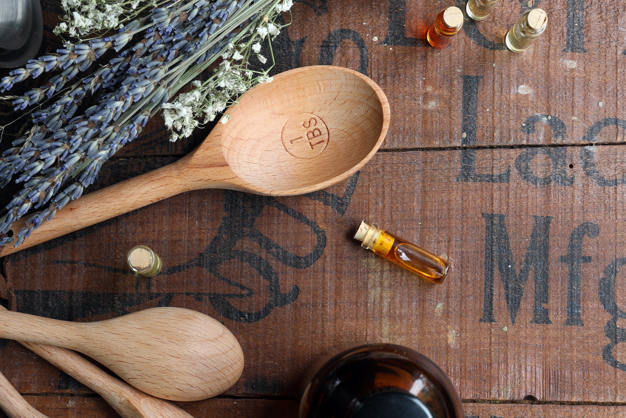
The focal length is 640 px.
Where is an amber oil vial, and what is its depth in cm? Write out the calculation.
Location: (402, 252)
Opposite edges: (357, 229), (446, 275)
Size in pixels = √((446 − 357)² + (275 − 229)²) = 100 px
Actual size ≈ 3.5 cm
Distance = focal length × actual size ÷ size in pixels = 640 × 3.5 ÷ 100 = 22.4 cm
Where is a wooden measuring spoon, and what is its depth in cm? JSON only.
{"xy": [252, 149], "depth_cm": 22.7}
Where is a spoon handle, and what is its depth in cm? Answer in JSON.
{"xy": [105, 205], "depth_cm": 21.7}
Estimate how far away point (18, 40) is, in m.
0.215
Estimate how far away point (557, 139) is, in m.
0.228
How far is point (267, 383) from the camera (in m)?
0.227
